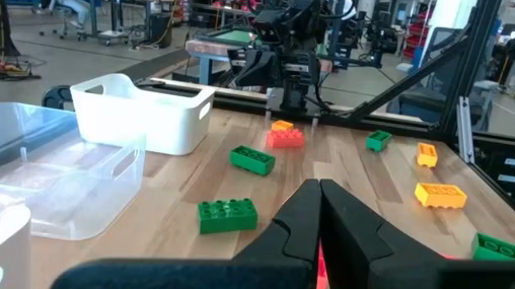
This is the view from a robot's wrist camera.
- To give the green block at [225, 215] more sideways clearance from the green brick at [491, 248], which way should the green block at [225, 215] be slid in the image, left or right? Format: JSON
- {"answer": "left"}
- To set a sponge in the opposite half of the image from the orange block at [446, 196], should the robot put it in the right or left half? Format: JSON
- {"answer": "left"}
- If the orange block at [446, 196] and the green block at [225, 215] were packed in a box in reverse order from how the photo shows them, which side would the orange block at [446, 196] be on, right or left? Format: JSON
- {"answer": "left"}
- If the image gets a direction arrow showing which way the green brick at [491, 248] must move to reach the gripper, does it point right or left? Format: JSON
- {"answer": "left"}
